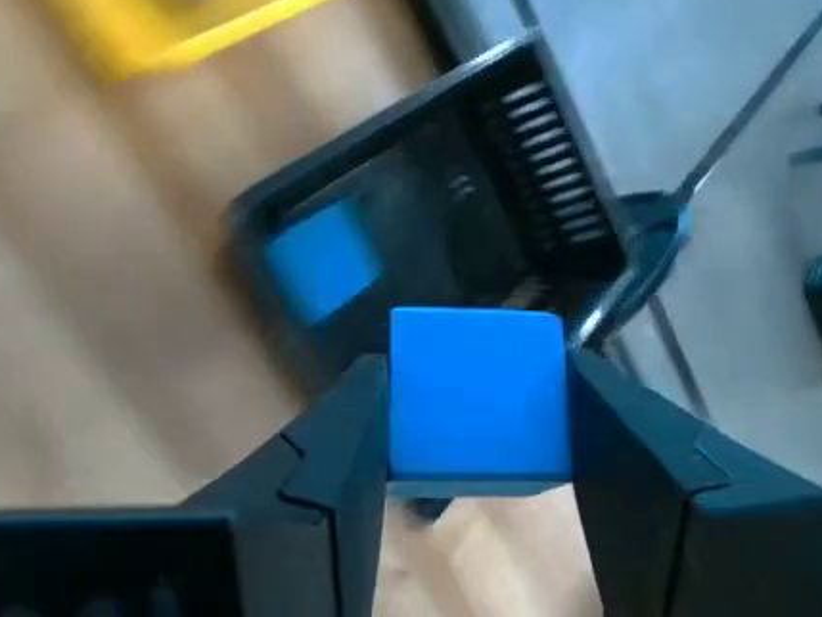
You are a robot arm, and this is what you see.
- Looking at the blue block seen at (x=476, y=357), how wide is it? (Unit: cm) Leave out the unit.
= 2.7
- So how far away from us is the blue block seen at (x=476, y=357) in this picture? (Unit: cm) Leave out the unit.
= 9.5
